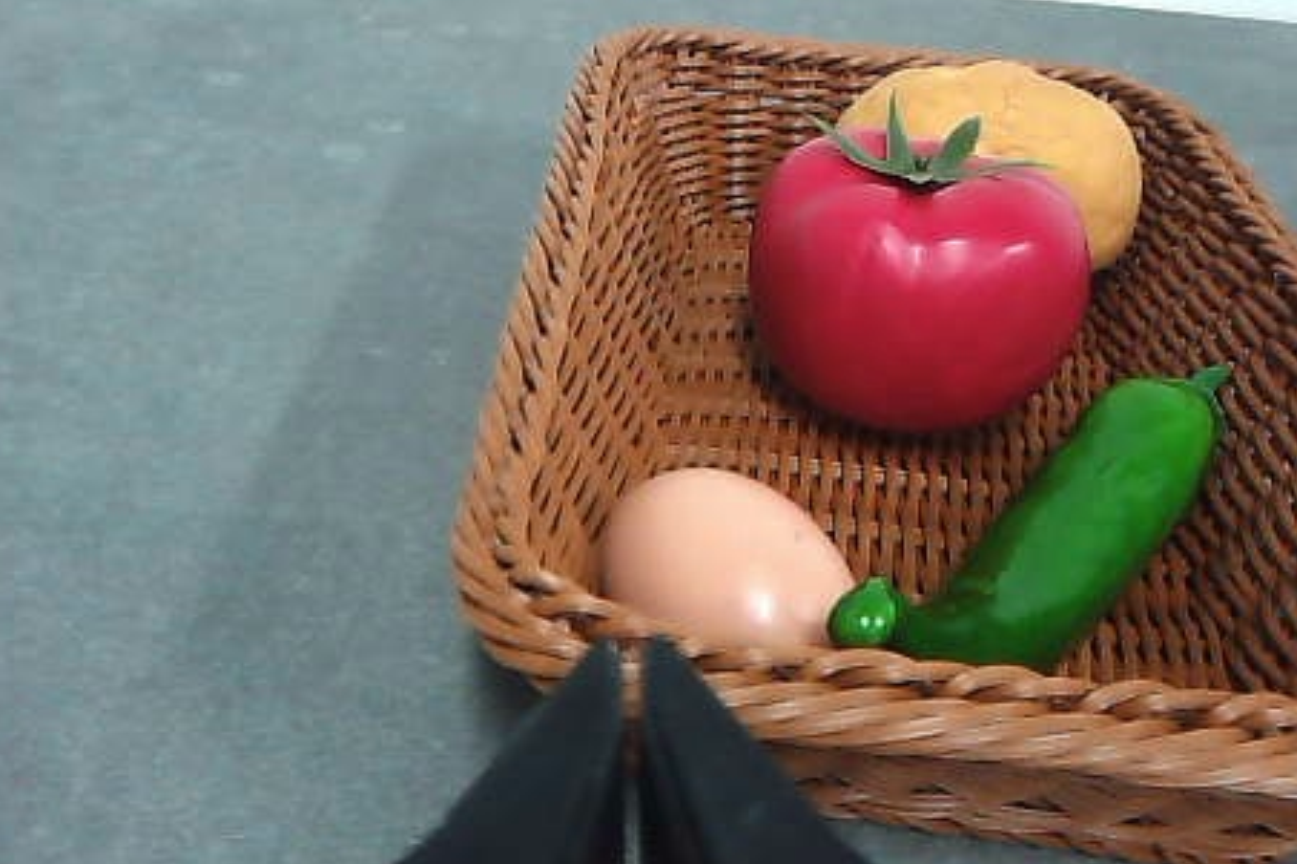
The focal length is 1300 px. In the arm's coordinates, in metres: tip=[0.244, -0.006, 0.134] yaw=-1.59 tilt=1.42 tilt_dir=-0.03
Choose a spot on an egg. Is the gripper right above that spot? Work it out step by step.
Egg: at (721, 561)
Spot straight below the gripper: below the picture
Offset right in the picture ≈ 0.020 m
Offset up in the picture ≈ 0.099 m
Picture right, in the arm's axes = (cos(yaw), sin(yaw)) = (cos(-1.59), sin(-1.59)) = (-0.019, -1.000)
Picture up, in the arm's axes = (-sin(yaw), cos(yaw)) = (1.000, -0.019)
Move = offset right * picture right + offset up * picture up = 0.020 * (-0.019, -1.000) + 0.099 * (1.000, -0.019) = (0.099, -0.022) m
Goal = tip + move = (0.244, -0.006) + (0.099, -0.022) = (0.343, -0.028) m
Length of the move = sqrt(0.099^2 + (-0.022)^2) = 0.101 m
Lined up (within 0.02 m)? 0.101 >= 0.02, so no
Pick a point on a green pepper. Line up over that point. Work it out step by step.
Green pepper: at (1071, 520)
Spot straight below the gripper: below the picture
Offset right in the picture ≈ 0.098 m
Offset up in the picture ≈ 0.131 m
Picture right, in the arm's axes = (cos(yaw), sin(yaw)) = (cos(-1.59), sin(-1.59)) = (-0.019, -1.000)
Picture up, in the arm's axes = (-sin(yaw), cos(yaw)) = (1.000, -0.019)
Move = offset right * picture right + offset up * picture up = 0.098 * (-0.019, -1.000) + 0.131 * (1.000, -0.019) = (0.129, -0.100) m
Goal = tip + move = (0.244, -0.006) + (0.129, -0.100) = (0.373, -0.106) m
Length of the move = sqrt(0.129^2 + (-0.100)^2) = 0.163 m
Lined up to begin with (within 0.02 m)? 0.163 >= 0.02, so no
